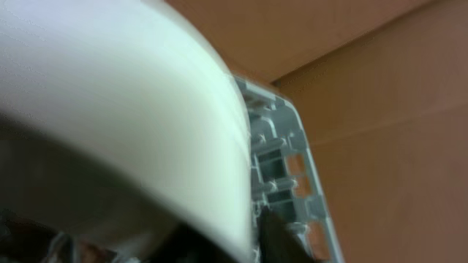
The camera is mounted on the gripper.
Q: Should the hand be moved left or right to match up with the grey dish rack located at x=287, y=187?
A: Right.
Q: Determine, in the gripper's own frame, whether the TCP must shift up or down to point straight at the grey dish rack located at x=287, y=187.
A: Down.
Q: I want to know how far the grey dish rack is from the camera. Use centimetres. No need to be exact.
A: 31 centimeters.
